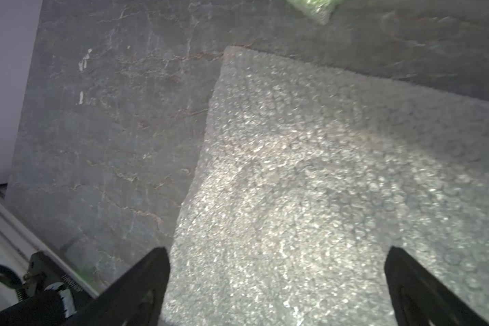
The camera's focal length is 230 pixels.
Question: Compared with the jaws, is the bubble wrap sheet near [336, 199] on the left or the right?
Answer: Right

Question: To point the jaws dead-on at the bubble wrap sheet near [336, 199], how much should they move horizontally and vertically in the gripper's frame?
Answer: 2.2 inches to the right / 2.2 inches down

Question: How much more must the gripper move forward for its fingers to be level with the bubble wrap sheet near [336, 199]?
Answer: Around 4.0 inches

